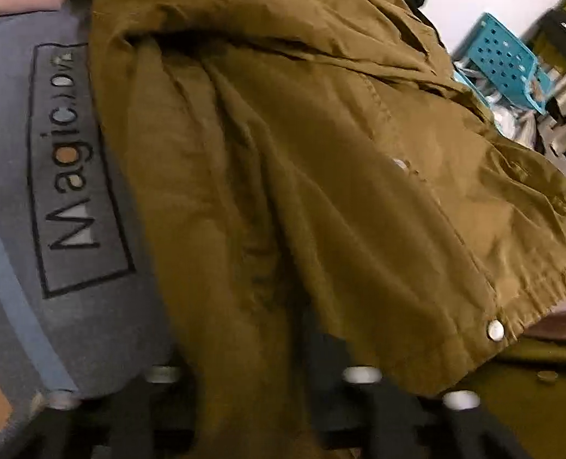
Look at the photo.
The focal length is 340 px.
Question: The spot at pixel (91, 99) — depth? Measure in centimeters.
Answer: about 15.0 cm

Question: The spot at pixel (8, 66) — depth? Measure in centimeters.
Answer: about 13.3 cm

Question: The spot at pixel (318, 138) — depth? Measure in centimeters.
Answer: about 14.8 cm

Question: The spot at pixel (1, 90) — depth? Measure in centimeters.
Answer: about 12.5 cm

